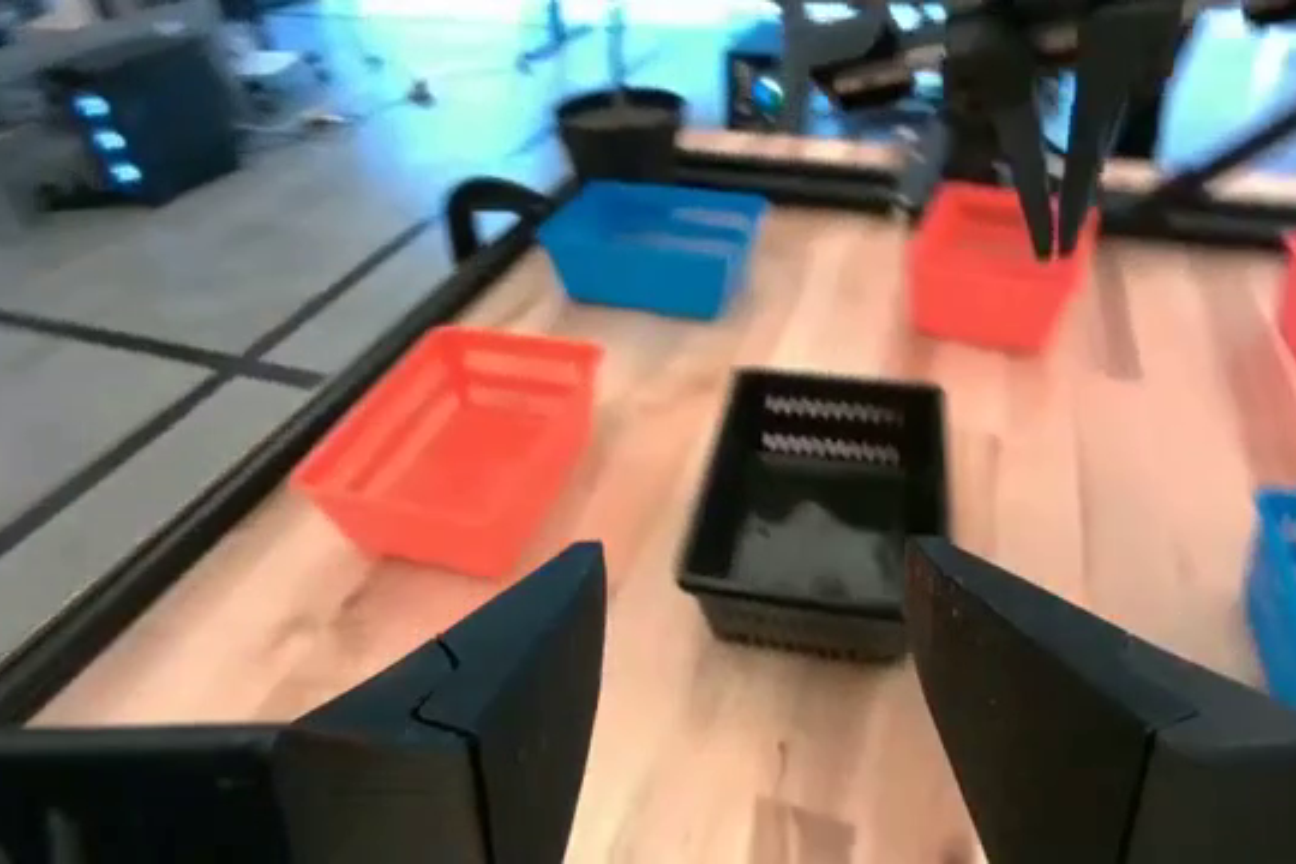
Suppose someone pokes the orange basket at [438, 469] so it slides right in the picture; does it go away from the centre or toward the centre of the frame?
Answer:
Toward the centre.
Which vertical line of a 3x3 composition grid lies farther from the orange basket at [438, 469]: right or left?
Answer:
Right.
Should the operator aim the camera further left or right to frame the red-orange basket at [992, 296] in the middle?
Answer:
Right.
